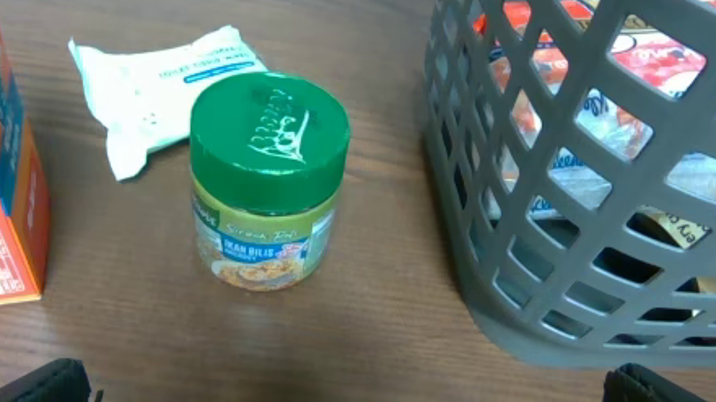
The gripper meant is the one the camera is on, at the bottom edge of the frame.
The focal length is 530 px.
Gripper pointing at the green-lidded jar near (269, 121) with under 0.02 metres of offset from its axis? Reply YES or NO. Answer: NO.
Measure how far the white wipes pack is from the gripper's fingertips. Answer: 0.243 metres.
Along the gripper's pointing direction, how far is the fingertip plane from the green-lidded jar? Answer: 0.138 metres.
